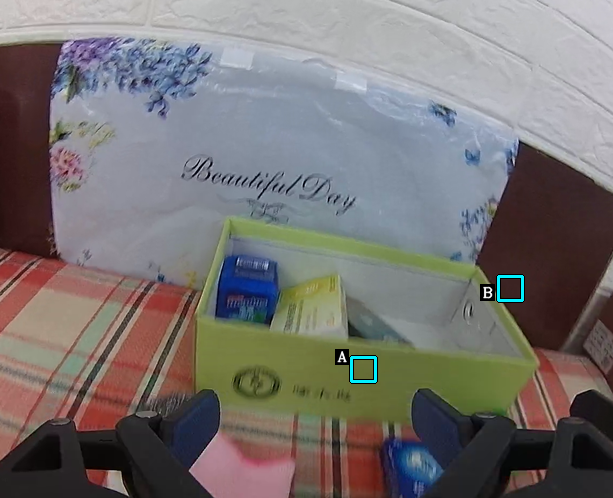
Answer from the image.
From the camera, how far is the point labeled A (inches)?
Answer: roughly 10.9 in
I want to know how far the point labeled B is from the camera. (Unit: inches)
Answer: roughly 17.6 in
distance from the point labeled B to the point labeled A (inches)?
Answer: roughly 10.8 in
